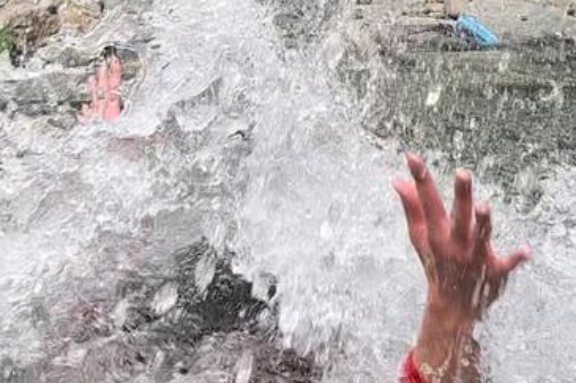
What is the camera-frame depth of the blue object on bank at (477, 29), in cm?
671.9
